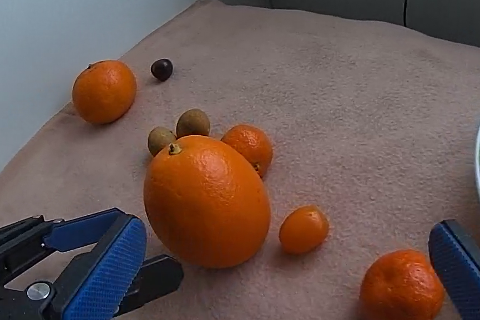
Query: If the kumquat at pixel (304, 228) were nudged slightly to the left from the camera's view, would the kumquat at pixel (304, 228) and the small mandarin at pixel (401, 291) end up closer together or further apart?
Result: further apart
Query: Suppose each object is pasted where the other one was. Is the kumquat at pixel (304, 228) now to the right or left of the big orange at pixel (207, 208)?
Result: left
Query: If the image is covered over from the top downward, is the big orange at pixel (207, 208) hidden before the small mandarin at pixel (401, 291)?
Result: yes
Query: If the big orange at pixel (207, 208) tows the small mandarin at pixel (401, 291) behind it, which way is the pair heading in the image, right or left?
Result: left
